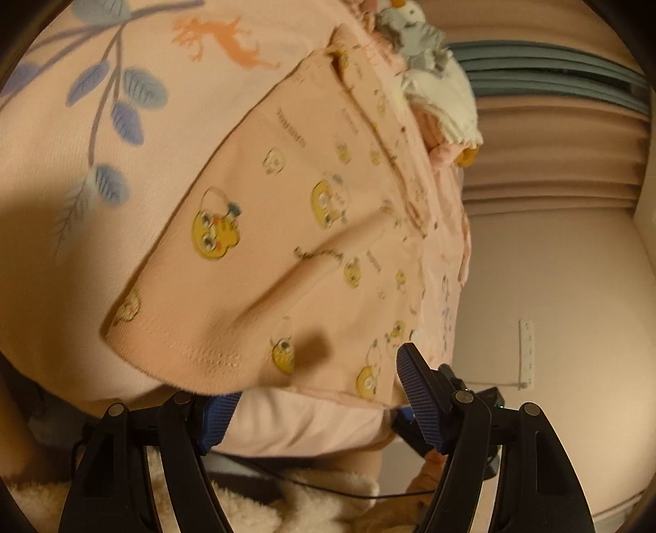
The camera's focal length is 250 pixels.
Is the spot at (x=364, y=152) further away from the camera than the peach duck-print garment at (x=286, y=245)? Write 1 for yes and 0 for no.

1

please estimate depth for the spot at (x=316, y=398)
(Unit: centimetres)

14.5

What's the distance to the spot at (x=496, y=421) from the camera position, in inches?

2.5

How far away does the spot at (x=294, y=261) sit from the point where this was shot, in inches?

5.1

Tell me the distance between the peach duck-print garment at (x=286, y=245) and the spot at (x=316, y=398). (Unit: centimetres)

9.4

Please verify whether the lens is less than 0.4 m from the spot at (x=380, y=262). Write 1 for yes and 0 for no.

1

